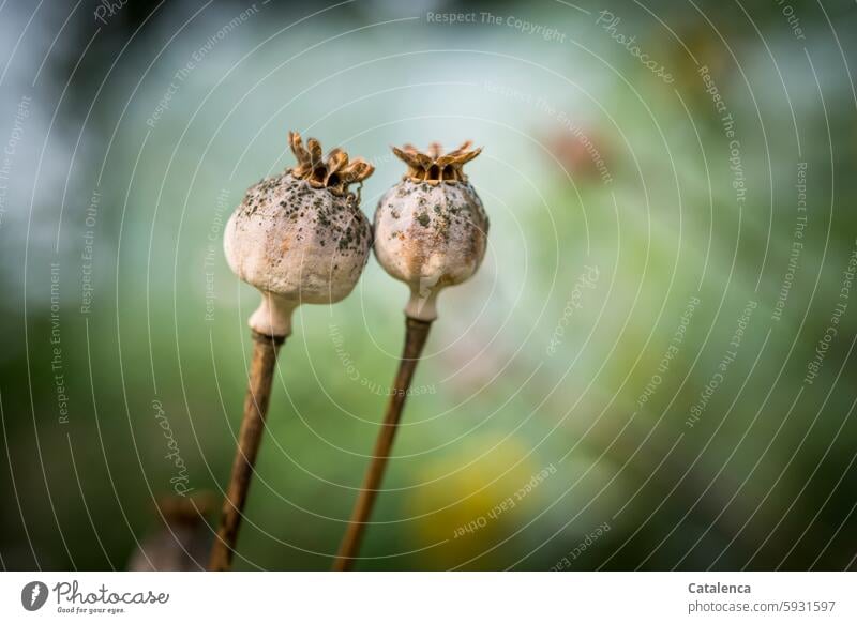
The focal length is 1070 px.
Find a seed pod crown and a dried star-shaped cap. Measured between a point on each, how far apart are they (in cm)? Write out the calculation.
Seed pod crown: pixel (436, 163), depth ≈ 22.2 cm
Dried star-shaped cap: pixel (328, 168), depth ≈ 21.7 cm
Difference across the image ≈ 2.2 cm
Depth difference = 22.2 - 21.7 = 0.5 cm
Total distance = √(difference across the image² + depth difference²) = √(2.2² + 0.5²) = 2.3 cm
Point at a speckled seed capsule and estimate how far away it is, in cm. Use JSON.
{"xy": [300, 234], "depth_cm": 21.1}
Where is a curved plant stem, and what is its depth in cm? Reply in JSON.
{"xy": [382, 444], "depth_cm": 23.5}
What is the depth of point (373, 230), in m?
0.226
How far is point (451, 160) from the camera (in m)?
0.222
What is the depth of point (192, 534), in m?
0.256
